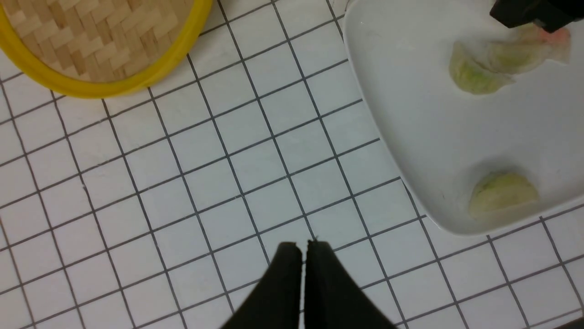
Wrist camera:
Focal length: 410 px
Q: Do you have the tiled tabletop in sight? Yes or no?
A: yes
